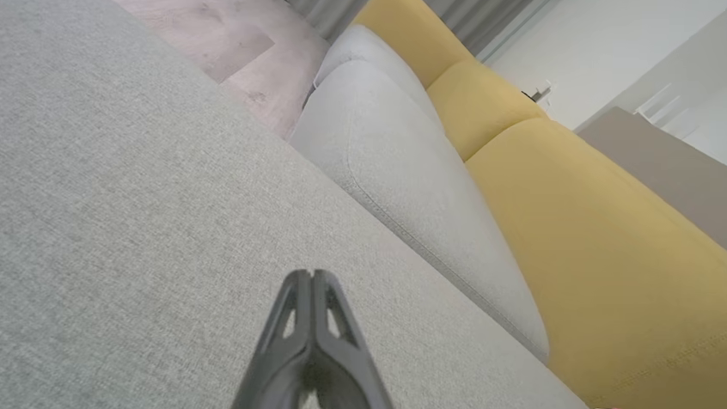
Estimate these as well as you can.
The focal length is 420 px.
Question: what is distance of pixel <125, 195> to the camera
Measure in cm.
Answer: About 19.4 centimeters from the camera.

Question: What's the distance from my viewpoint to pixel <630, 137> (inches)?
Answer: I'd say 64.3 inches.

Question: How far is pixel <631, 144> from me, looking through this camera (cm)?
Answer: 160.6 centimeters.

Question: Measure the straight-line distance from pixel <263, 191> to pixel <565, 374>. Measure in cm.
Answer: ~74.7 centimeters

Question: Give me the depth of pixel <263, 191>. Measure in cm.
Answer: Maybe 29.3 centimeters.

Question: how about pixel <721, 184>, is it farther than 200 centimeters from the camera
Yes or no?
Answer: no

